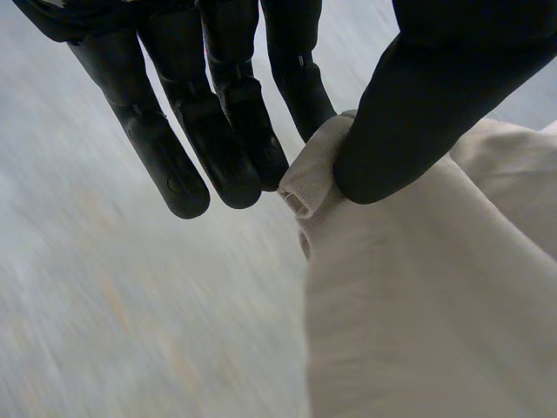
[request] In this picture, how far from the camera is pixel (262, 397) (metres)?
[reply] about 0.515 metres
[request] camera to pixel (177, 265) distance pls
[metres]
[reply] about 0.609 metres
[request] Straight-line distance, pixel (111, 295) to pixel (78, 276) (metres)?
[reply] about 0.074 metres
[request] Camera-wise, pixel (185, 374) or pixel (93, 205), which is closer?
[reply] pixel (185, 374)
[request] What's the range from the camera to pixel (151, 313) (metres)?
[reply] about 0.576 metres
[request] If I drew a straight line from pixel (177, 265) to pixel (185, 374), how long would it be (metres)?
[reply] about 0.180 metres
